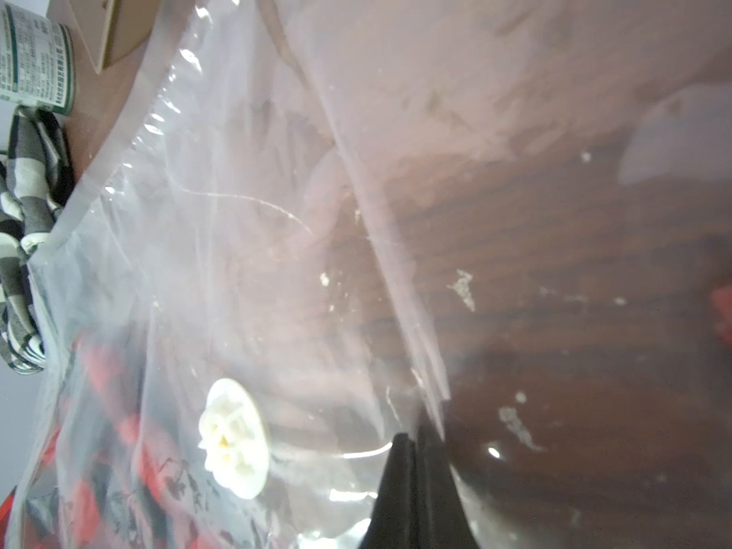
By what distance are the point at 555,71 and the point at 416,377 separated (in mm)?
85

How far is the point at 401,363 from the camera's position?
0.319 feet

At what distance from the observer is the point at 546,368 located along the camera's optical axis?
73mm

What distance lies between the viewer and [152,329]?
0.204m

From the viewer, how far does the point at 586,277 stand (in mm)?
66

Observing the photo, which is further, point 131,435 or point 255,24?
point 131,435

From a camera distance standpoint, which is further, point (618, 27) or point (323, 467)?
point (323, 467)

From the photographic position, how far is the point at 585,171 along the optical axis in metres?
0.064

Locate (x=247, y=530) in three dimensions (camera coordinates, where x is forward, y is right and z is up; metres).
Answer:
(0.153, -0.055, -0.113)

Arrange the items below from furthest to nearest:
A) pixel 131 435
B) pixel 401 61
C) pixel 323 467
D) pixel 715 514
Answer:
pixel 131 435
pixel 323 467
pixel 401 61
pixel 715 514

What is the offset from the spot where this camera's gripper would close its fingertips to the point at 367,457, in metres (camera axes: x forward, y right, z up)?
(0.013, -0.010, -0.009)

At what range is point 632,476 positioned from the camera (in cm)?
6.3

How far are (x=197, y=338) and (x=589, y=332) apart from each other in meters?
0.170

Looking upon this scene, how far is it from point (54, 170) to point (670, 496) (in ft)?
1.576

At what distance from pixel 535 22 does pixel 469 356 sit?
81mm

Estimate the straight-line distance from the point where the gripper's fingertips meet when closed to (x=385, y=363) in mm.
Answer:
25

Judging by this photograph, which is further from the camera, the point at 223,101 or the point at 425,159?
the point at 223,101

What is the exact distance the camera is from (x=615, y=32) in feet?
0.206

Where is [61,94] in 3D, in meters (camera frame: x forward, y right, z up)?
(0.327, -0.289, 0.161)

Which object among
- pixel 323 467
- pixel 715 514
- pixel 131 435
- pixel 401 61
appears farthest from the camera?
pixel 131 435

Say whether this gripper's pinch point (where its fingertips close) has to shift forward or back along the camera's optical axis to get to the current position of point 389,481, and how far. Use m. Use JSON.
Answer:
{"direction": "back", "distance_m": 0.021}

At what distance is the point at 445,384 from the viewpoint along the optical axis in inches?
3.51

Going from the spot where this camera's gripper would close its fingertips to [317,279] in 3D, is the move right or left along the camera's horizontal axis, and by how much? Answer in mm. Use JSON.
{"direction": "left", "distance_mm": 28}

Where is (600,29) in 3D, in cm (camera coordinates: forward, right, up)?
(6.4, 5.3, 5.2)

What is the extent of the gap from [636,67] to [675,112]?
0.012 m

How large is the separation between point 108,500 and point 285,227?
29.2 centimetres

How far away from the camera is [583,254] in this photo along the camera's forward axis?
66 mm
